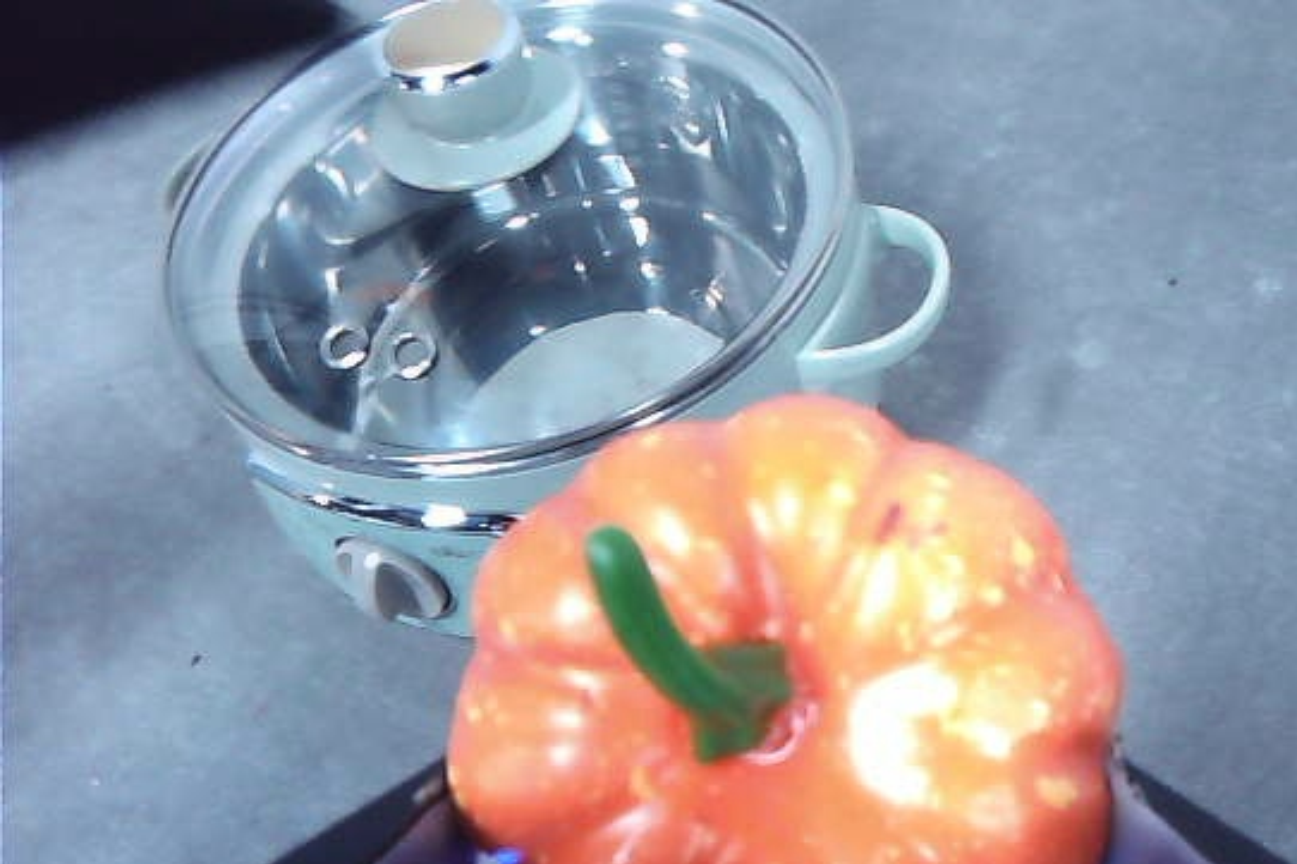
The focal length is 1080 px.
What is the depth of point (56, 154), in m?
0.64
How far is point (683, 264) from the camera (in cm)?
47.4
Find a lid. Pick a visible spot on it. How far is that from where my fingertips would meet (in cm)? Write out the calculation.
Where the fingertips would meet: pixel (783, 778), depth: about 13.4 cm
Lid: pixel (503, 233), depth: about 47.8 cm
Forward = object depth - fingertip depth = 47.8 - 13.4 = 34.4 cm
Right of the fingertips: about -12.4 cm
Down from the fingertips: about -17.5 cm
Straight-line distance = sqrt(forward^2 + right^2 + down^2) = sqrt(34.4^2 + (-12.4)^2 + (-17.5)^2) = 40.5 cm
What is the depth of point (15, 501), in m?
0.51
